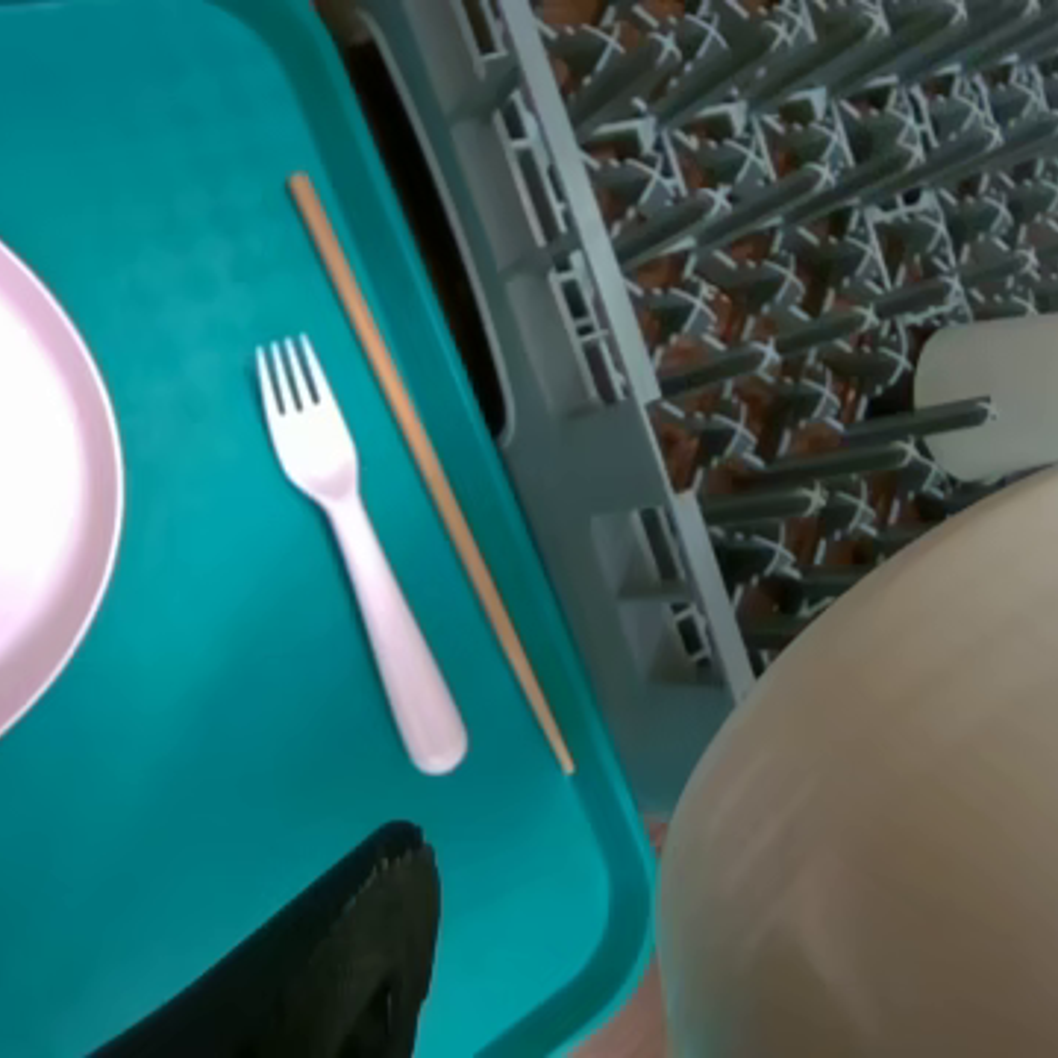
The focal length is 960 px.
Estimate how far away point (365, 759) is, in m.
0.335
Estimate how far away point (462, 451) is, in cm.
35.2
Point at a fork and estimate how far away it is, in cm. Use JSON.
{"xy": [307, 427], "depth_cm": 32.4}
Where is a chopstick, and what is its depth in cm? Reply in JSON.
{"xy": [301, 189], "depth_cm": 32.9}
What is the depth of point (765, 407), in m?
0.430
